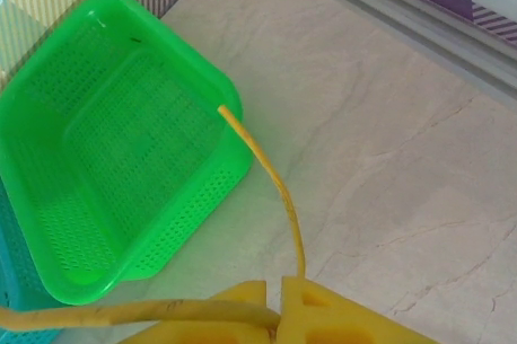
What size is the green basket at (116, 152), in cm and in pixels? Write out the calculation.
True size ≈ 26.1 cm
Edges: (27, 239), (195, 51)
Size in pixels = sqrt((195 - 27)^2 + (239 - 51)^2) = 252 px
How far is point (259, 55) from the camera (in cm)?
54.8
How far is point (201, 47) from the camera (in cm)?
60.4
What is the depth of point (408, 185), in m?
0.400
